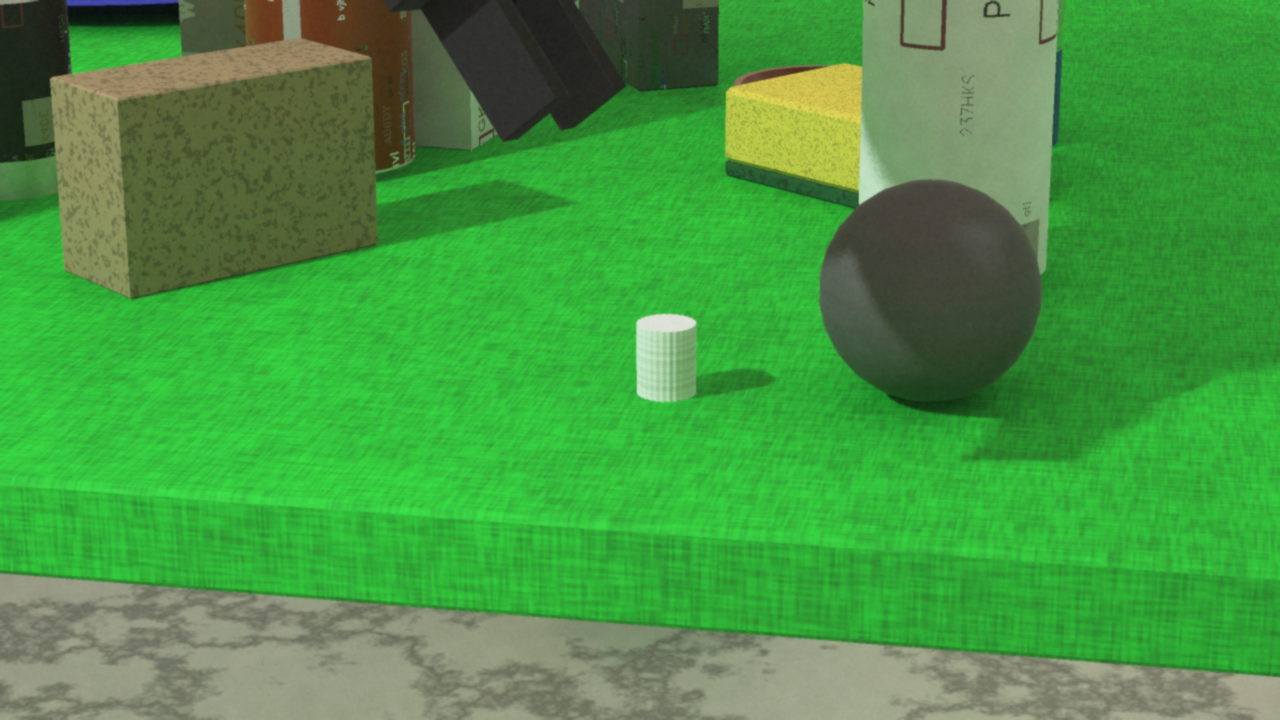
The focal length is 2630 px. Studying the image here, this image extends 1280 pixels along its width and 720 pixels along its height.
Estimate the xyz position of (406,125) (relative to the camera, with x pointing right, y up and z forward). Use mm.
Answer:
(-94, 94, 1056)

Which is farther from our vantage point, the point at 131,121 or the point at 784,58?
the point at 784,58

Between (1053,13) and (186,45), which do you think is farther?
(186,45)

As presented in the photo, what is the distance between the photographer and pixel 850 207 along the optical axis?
3.315 ft

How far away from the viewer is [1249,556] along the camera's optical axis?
68.1cm

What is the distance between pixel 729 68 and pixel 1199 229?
0.331 meters

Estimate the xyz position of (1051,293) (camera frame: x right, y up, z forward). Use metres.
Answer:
(0.141, 0.023, 0.903)

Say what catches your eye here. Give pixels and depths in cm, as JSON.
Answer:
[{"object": "ball", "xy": [930, 290], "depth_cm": 75.8}]

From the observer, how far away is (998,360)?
2.535 feet

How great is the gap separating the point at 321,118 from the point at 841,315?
0.801 ft

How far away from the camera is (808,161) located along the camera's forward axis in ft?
3.348

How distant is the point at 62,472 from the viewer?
2.432 feet

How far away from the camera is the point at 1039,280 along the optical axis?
0.781 meters

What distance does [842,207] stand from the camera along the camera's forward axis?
39.80 inches

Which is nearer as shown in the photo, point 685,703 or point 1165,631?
point 1165,631

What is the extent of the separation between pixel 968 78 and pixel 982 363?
5.21 inches

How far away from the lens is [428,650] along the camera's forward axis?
2596mm

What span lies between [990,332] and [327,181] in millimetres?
282
